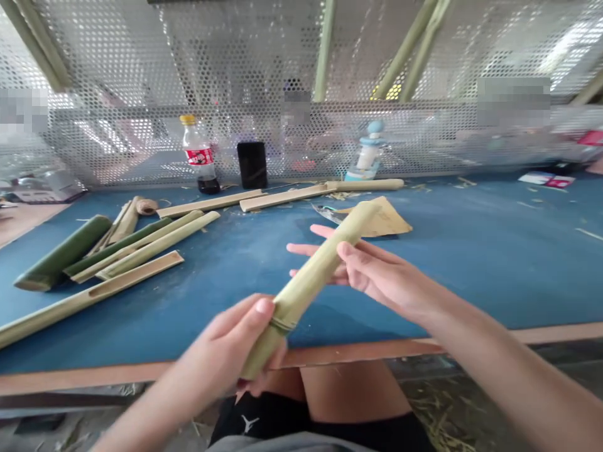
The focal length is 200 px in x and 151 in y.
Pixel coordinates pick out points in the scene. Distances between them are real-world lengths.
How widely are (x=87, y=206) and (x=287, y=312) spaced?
63.8 cm

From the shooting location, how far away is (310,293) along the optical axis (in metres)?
0.185

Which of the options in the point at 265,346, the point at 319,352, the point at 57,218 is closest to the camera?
the point at 265,346

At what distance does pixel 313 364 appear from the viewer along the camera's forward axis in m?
0.216

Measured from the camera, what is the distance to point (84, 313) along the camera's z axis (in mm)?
217

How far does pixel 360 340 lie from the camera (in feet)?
0.788

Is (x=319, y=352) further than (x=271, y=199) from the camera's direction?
No

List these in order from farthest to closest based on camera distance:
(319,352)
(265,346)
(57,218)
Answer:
(57,218)
(319,352)
(265,346)

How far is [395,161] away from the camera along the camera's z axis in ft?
2.666

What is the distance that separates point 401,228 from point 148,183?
71.8cm

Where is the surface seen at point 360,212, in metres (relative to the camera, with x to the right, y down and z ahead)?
(0.058, -0.018, 0.219)

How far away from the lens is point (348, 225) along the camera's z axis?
0.695ft

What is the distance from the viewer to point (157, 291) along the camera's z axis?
0.255 meters

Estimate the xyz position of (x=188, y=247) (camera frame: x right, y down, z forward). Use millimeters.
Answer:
(-215, 54, 345)

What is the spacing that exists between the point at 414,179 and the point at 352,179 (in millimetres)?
212

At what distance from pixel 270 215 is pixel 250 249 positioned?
141 millimetres

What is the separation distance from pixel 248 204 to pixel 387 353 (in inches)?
16.59

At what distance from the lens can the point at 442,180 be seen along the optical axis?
698 millimetres

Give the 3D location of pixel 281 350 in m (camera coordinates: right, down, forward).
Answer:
(-0.019, 0.147, 0.174)

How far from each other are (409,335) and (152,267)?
1.212 ft

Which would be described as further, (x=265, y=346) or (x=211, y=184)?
(x=211, y=184)

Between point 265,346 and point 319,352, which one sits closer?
point 265,346

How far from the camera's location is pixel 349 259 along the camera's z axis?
0.625 ft
